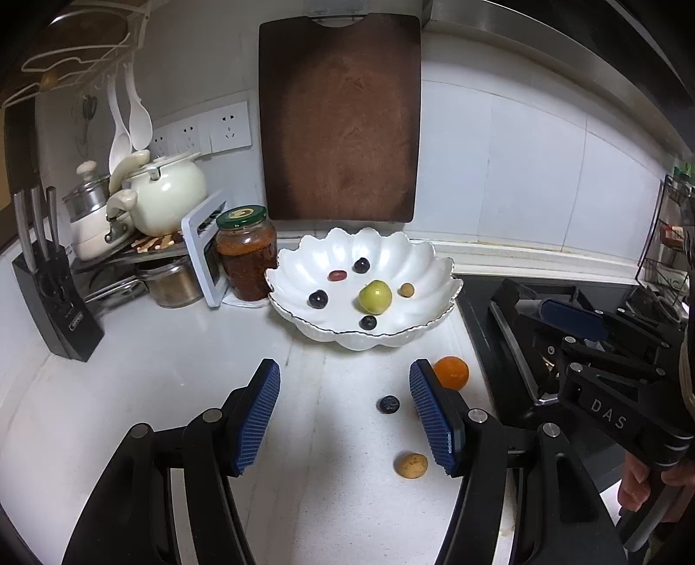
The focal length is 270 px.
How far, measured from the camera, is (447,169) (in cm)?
42.8

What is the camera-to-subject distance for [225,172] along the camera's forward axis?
45.2 centimetres

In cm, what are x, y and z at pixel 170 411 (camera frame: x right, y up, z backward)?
(-22.2, -14.8, -26.3)

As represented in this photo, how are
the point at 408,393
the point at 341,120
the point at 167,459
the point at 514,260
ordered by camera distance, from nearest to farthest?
the point at 167,459
the point at 408,393
the point at 341,120
the point at 514,260

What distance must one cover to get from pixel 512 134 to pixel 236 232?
20.65 inches

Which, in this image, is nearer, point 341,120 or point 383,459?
point 383,459

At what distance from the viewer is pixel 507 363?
310 mm

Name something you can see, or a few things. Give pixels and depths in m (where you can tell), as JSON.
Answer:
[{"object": "small tan fruit", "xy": [407, 290], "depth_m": 0.419}, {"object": "jar", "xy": [246, 254], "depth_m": 0.380}, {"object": "knife block", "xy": [57, 299]}, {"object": "red date", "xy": [336, 276], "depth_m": 0.462}, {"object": "white kettle", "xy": [167, 191], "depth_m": 0.335}, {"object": "dark grape", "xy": [388, 404], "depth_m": 0.271}]

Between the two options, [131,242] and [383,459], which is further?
[131,242]

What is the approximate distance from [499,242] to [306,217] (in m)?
0.41

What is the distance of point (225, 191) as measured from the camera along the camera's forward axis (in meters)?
0.45

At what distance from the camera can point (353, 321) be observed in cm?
38.7

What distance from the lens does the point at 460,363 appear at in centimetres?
28.4

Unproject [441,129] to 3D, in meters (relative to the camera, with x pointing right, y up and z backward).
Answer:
(0.171, 0.292, -0.383)

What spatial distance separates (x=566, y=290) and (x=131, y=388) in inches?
28.81

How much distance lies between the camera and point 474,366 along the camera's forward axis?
0.32m

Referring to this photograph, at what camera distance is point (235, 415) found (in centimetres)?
7.6

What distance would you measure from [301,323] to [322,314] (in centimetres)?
10.1
